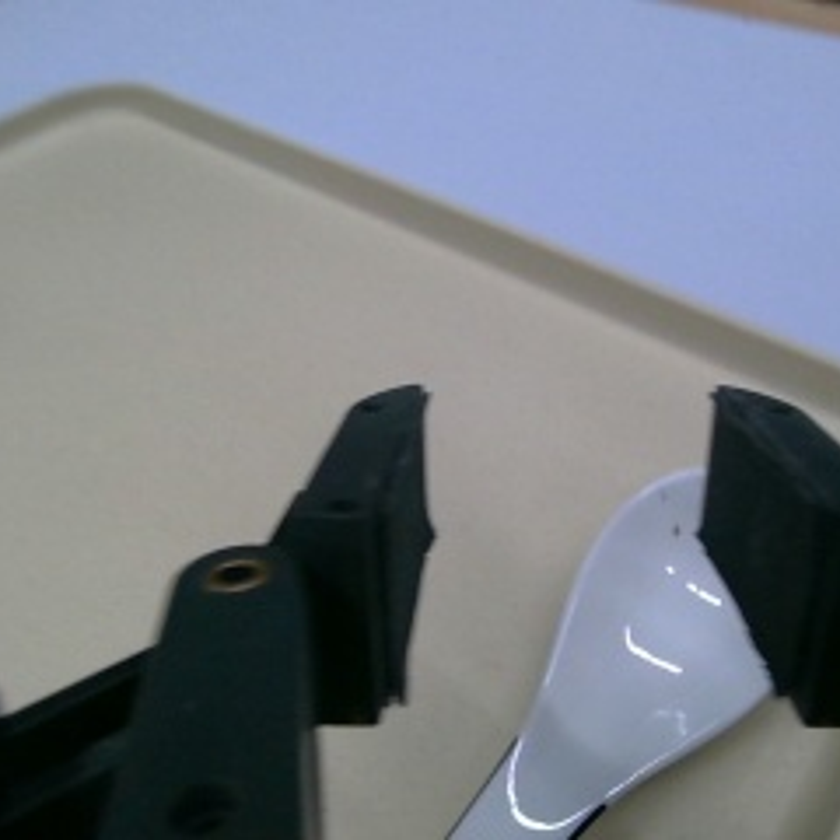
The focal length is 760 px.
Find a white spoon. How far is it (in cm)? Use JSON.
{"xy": [656, 673], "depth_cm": 15.2}
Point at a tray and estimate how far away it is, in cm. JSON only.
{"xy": [89, 313], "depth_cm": 24.0}
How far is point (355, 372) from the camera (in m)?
0.215
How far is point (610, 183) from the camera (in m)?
0.276
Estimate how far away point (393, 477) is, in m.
0.081
